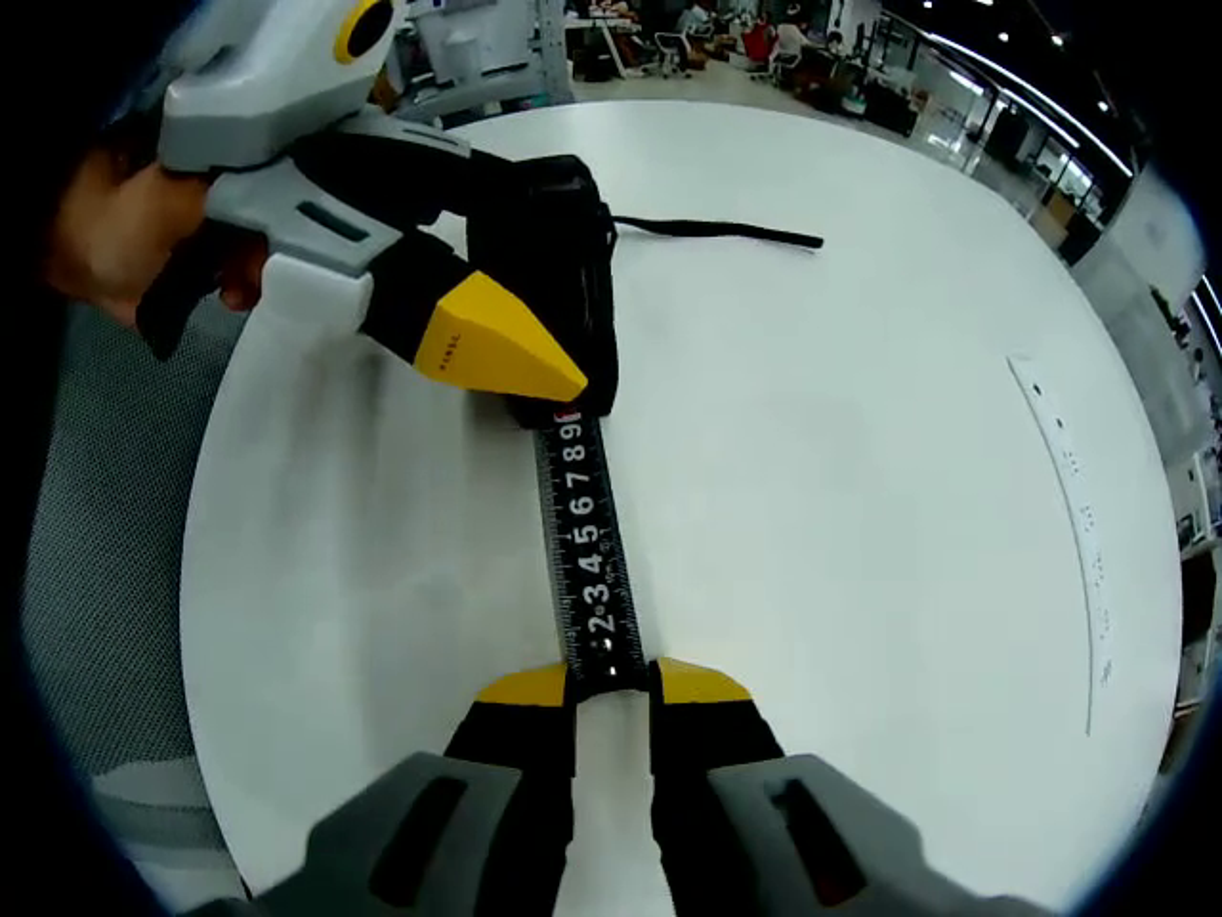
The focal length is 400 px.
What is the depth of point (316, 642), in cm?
12.5
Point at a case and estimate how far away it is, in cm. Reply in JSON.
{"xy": [556, 268], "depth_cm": 10.6}
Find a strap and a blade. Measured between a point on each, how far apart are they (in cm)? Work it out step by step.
Strap: pixel (716, 230), depth ≈ 20.4 cm
Blade: pixel (589, 554), depth ≈ 12.1 cm
Gap in the image plane ≈ 18.3 cm
Depth gap = 20.4 - 12.1 = 8.3 cm
Straight-line distance = sqrt(gap in the image plane^2 + depth gap^2) = sqrt(18.3^2 + 8.3^2) = 20.1 cm
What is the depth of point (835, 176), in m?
0.261
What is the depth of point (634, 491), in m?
0.148
